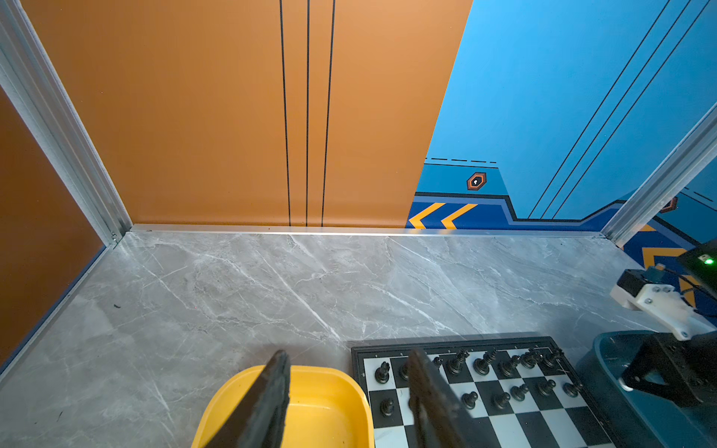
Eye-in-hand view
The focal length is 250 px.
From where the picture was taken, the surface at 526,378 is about 13.5 inches away.
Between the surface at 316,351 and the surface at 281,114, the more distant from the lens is the surface at 281,114.
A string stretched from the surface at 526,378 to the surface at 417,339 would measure 5.8 inches.
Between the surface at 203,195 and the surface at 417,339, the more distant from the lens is the surface at 203,195.
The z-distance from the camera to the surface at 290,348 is 14.0 inches.
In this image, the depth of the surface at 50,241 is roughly 15.5 inches.
